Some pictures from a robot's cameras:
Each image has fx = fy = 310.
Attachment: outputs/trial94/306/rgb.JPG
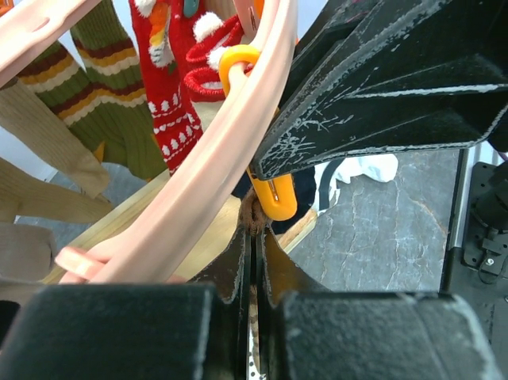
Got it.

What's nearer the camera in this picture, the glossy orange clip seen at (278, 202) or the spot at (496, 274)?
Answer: The glossy orange clip seen at (278, 202), it seems.
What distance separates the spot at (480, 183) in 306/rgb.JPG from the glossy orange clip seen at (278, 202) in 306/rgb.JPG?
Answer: Roughly 54.5 cm in a straight line.
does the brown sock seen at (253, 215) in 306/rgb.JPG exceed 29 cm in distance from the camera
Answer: no
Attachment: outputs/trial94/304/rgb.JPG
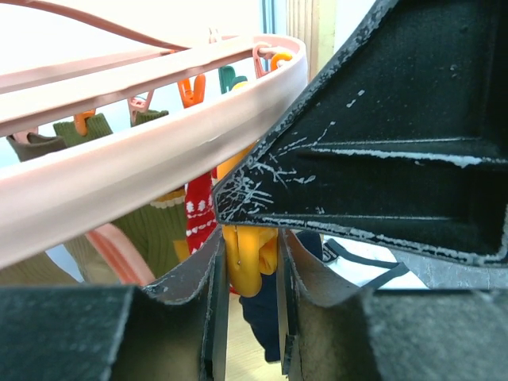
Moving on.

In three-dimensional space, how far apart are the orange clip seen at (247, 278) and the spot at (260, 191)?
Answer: Looks like 4.1 cm.
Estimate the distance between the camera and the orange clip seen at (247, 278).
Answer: Roughly 12.0 cm from the viewpoint.
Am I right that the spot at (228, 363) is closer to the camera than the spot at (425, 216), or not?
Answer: no
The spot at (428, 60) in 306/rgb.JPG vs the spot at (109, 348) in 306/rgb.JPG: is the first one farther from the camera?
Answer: yes
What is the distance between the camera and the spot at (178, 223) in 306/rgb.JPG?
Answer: The spot at (178, 223) in 306/rgb.JPG sits about 7.4 cm away.
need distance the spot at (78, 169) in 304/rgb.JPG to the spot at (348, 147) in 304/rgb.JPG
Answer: It's about 6.4 cm.
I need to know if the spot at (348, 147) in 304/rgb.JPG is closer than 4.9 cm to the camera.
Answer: no
